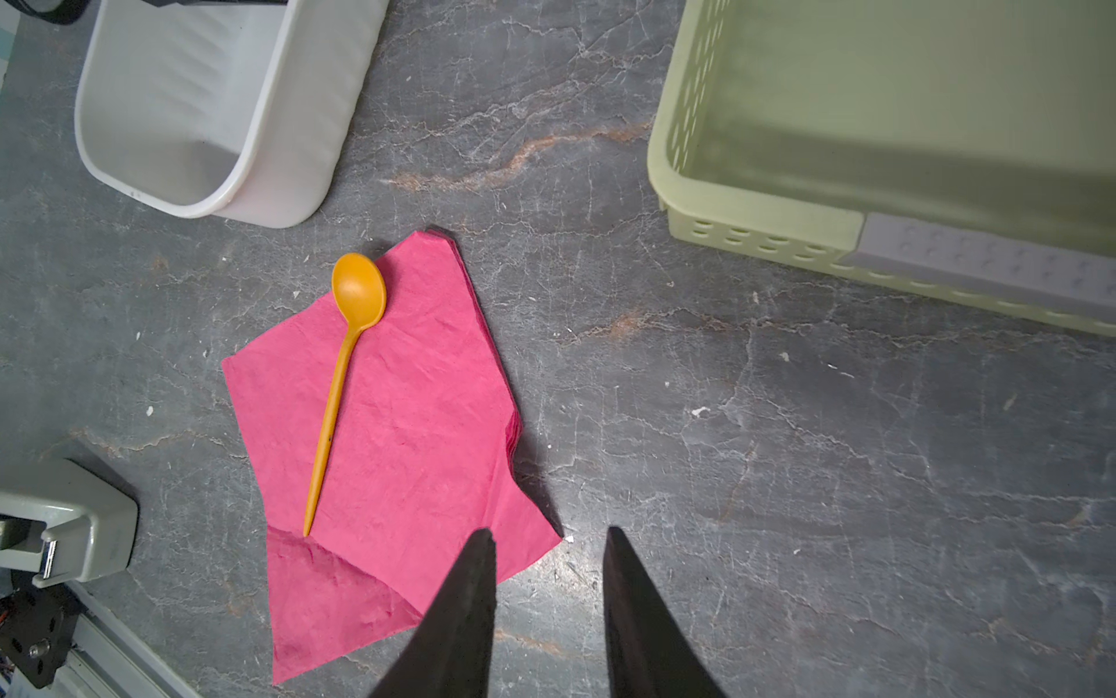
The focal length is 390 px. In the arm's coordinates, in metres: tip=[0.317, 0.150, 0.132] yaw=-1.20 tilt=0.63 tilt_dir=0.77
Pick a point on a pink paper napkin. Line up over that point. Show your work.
Pink paper napkin: pixel (420, 483)
Going straight down, the gripper lands at: (605, 458)
Gap right in the image ≈ -0.112 m
Gap up in the image ≈ -0.019 m
Image right, in the arm's axes = (cos(yaw), sin(yaw)) = (cos(-1.20), sin(-1.20)) = (0.362, -0.932)
Image up, in the arm's axes = (-sin(yaw), cos(yaw)) = (0.932, 0.362)
Move = gap right * image right + gap up * image up = -0.112 * (0.362, -0.932) + (-0.019) * (0.932, 0.362) = (-0.058, 0.098) m
Target = tip + move = (0.317, 0.150) + (-0.058, 0.098) = (0.259, 0.248) m
Distance to move = sqrt((-0.058)^2 + 0.098^2) = 0.114 m
Lined up already (within 0.02 m)? 0.114 >= 0.02, so no
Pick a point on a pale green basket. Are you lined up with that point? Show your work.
Pale green basket: pixel (811, 129)
Going straight down, the gripper lands at: (605, 458)
Gap right in the image ≈ 0.105 m
Gap up in the image ≈ 0.152 m
Image right, in the arm's axes = (cos(yaw), sin(yaw)) = (cos(-1.20), sin(-1.20)) = (0.362, -0.932)
Image up, in the arm's axes = (-sin(yaw), cos(yaw)) = (0.932, 0.362)
Move = gap right * image right + gap up * image up = 0.105 * (0.362, -0.932) + 0.152 * (0.932, 0.362) = (0.180, -0.043) m
Target = tip + move = (0.317, 0.150) + (0.180, -0.043) = (0.497, 0.107) m
Distance to move = sqrt(0.180^2 + (-0.043)^2) = 0.185 m
Lined up (within 0.02 m)? 0.185 >= 0.02, so no
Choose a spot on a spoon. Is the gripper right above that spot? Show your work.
Spoon: pixel (358, 282)
Going straight down, the gripper lands at: (605, 458)
Gap right in the image ≈ -0.147 m
Gap up in the image ≈ 0.096 m
Image right, in the arm's axes = (cos(yaw), sin(yaw)) = (cos(-1.20), sin(-1.20)) = (0.362, -0.932)
Image up, in the arm's axes = (-sin(yaw), cos(yaw)) = (0.932, 0.362)
Move = gap right * image right + gap up * image up = -0.147 * (0.362, -0.932) + 0.096 * (0.932, 0.362) = (0.036, 0.172) m
Target = tip + move = (0.317, 0.150) + (0.036, 0.172) = (0.353, 0.322) m
Distance to move = sqrt(0.036^2 + 0.172^2) = 0.176 m
Lined up (within 0.02 m)? 0.176 >= 0.02, so no
